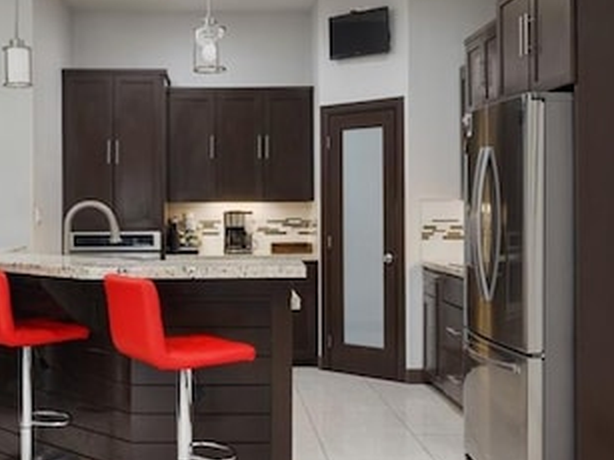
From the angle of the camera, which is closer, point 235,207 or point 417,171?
point 417,171

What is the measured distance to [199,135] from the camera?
295 inches

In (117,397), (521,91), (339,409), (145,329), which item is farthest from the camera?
(339,409)

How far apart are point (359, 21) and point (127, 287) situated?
4.42 metres

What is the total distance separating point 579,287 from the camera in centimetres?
376

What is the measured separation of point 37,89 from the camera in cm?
599

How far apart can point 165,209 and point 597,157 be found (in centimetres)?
434

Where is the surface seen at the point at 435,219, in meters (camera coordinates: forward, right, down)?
(6.63, 0.99, -0.09)

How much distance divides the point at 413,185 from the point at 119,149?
251 cm

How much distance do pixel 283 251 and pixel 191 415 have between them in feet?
14.6

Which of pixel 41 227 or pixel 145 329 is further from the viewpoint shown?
pixel 41 227

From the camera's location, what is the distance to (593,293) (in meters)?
3.76

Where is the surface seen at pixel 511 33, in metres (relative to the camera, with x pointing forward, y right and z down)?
(4.50, 1.07, -1.04)

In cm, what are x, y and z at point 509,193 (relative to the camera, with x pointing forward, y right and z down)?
(394, 92, -17)

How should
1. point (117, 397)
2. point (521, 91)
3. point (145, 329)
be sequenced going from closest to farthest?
point (145, 329) → point (117, 397) → point (521, 91)

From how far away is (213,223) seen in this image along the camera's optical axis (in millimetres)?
7779

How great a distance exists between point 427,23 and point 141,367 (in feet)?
13.6

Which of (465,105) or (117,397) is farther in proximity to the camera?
(465,105)

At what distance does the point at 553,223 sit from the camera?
3.78 m

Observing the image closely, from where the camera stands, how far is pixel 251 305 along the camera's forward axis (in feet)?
11.5

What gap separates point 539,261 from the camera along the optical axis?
149 inches

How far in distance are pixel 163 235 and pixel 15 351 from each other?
314cm

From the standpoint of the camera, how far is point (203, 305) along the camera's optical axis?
11.5 feet
